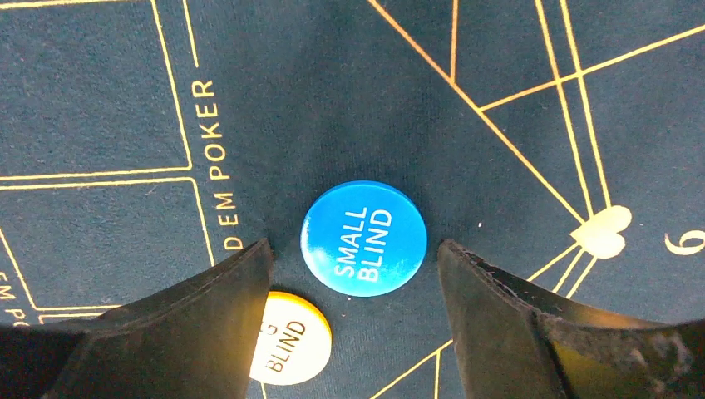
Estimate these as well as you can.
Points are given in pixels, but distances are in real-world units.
### distance from the spot at pixel (7,260) to the spot at pixel (94,100)?
89mm

### What's the z-distance of the spot at pixel (94,100) from the camera?
130mm

### What's the spatial distance between the spot at pixel (115,357) and the spot at pixel (164,262)?
110mm

### Need depth of the spot at pixel (7,260) from the camera.
156mm

### What's the depth to the spot at pixel (164,262)?
155mm

### Between the spot at pixel (532,61) and the spot at pixel (27,69), what's the distance?
177mm

